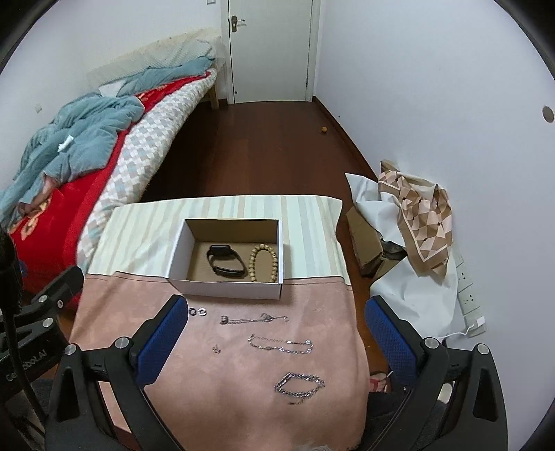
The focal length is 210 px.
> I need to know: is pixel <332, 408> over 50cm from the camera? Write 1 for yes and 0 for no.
0
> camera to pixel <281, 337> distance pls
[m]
Around 0.316m
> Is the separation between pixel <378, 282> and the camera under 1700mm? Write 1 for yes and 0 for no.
1
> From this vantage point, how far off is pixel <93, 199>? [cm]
Around 43.8cm
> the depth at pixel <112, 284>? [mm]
Around 339mm
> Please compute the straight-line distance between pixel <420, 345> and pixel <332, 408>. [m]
Around 0.289m
